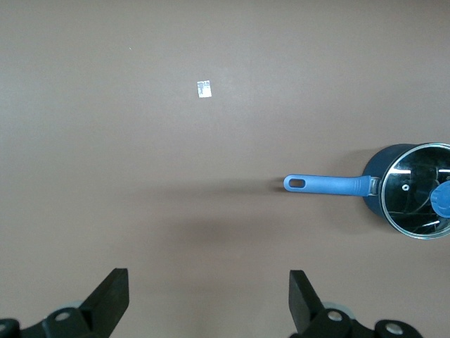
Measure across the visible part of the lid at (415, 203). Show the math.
True span ~ 15.8 cm
Endpoints: (415, 147), (415, 236)
Span in pixels = 236 - 147 = 89 px
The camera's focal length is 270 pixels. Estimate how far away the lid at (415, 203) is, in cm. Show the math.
Depth = focal length * true span / span in pixels = 270 * 15.8 / 89 = 47.9 cm
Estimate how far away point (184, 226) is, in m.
0.569
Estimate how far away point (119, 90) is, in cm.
53.1
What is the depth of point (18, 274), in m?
0.587
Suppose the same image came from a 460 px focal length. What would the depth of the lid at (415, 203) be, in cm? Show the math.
Depth = focal length * true span / span in pixels = 460 * 15.8 / 89 = 81.7 cm
